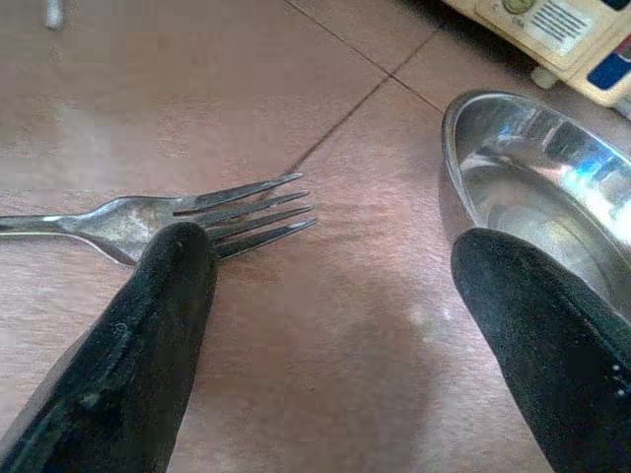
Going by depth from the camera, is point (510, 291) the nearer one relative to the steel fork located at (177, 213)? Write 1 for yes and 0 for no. 1
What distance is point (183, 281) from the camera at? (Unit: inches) 3.1
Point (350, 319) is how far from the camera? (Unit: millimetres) 124
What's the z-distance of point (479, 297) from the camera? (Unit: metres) 0.093
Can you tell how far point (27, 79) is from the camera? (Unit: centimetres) 12.4
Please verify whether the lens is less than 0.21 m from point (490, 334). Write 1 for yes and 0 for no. 1
